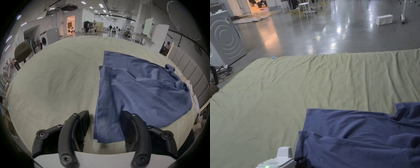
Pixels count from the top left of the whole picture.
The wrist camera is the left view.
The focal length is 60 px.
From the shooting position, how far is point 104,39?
53.8 centimetres

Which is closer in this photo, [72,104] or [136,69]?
[72,104]

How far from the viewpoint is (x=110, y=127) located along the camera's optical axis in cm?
10.3

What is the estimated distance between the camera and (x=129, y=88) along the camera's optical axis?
167 mm

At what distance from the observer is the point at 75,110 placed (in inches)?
4.19

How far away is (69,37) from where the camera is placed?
0.698m

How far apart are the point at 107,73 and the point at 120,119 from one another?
13.4 centimetres

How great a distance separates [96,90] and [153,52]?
0.888 metres

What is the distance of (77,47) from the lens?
31.6 cm

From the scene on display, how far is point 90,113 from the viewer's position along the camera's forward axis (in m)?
0.113

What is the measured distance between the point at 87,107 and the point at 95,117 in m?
0.026

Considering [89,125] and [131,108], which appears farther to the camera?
[131,108]

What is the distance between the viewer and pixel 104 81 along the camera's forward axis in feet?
0.550

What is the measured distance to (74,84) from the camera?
0.145 meters

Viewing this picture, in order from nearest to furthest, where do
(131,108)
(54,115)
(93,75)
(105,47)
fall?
(54,115) → (131,108) → (93,75) → (105,47)

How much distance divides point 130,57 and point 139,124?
28.3 centimetres

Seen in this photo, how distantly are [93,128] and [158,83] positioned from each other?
0.258m

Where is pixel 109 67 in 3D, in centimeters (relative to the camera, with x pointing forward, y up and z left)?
(20.8, 5.6, -1.6)

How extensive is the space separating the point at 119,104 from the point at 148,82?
139 millimetres

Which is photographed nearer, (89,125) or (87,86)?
(89,125)

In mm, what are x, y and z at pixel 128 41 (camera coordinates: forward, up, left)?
(627, 528, -288)

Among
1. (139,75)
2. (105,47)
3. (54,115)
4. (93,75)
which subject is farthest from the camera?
(105,47)

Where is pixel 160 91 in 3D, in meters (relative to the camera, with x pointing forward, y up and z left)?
(0.161, -0.027, -0.191)
